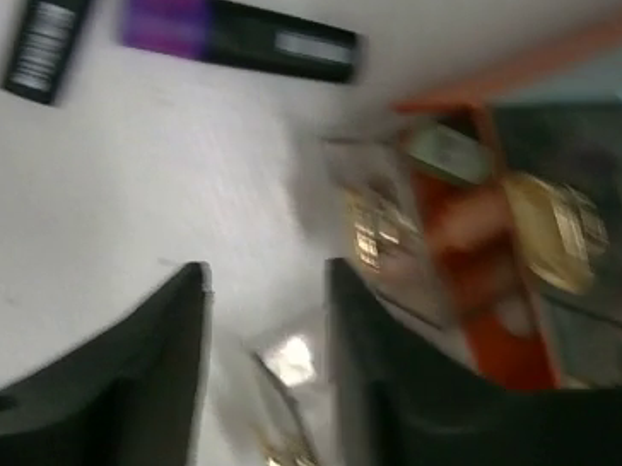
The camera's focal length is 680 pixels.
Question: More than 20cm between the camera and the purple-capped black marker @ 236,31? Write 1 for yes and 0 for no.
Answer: 1

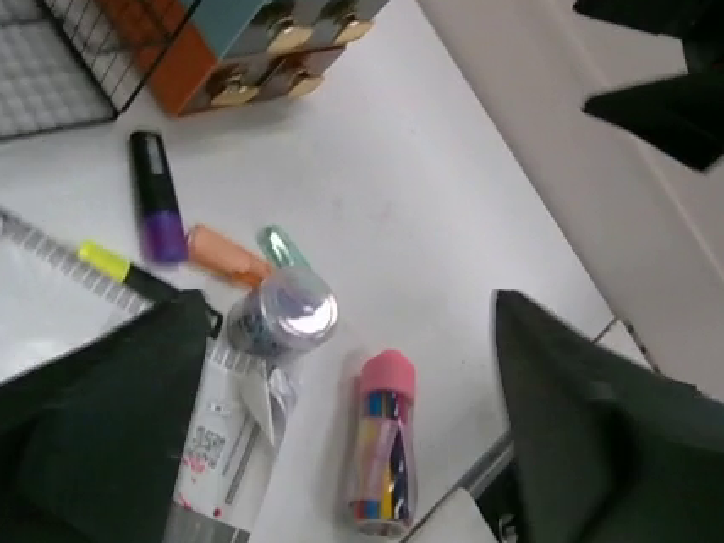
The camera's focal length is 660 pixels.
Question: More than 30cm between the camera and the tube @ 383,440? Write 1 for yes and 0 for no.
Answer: 1

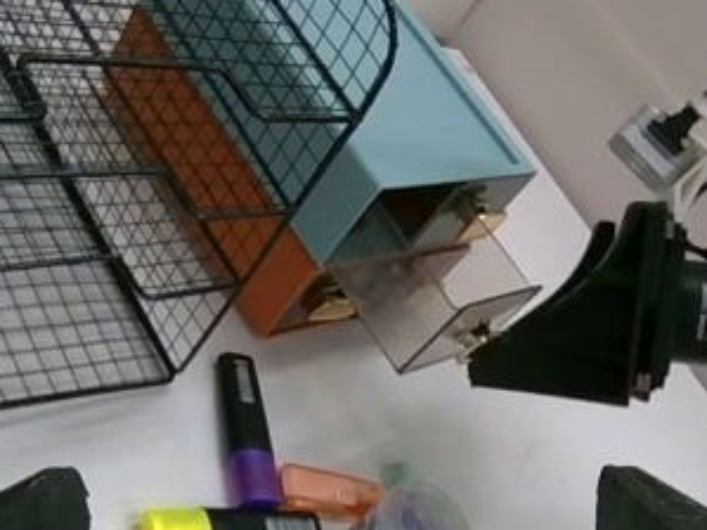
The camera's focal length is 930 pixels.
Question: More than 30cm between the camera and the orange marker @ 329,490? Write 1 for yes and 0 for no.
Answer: 1

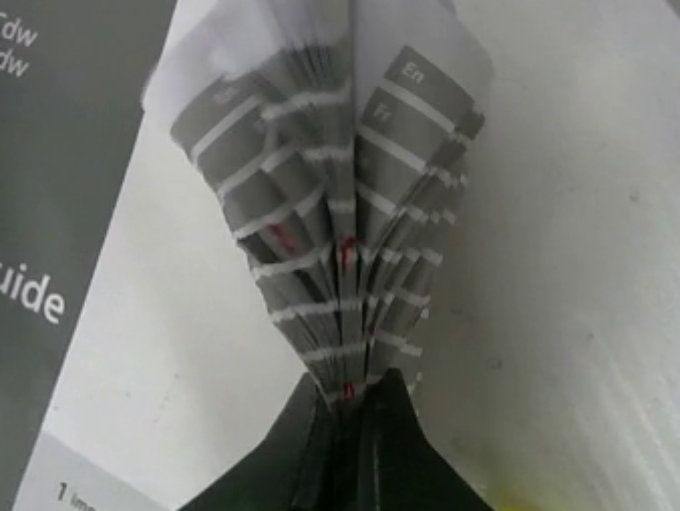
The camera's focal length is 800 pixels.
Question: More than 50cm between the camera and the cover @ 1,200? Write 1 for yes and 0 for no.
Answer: 0

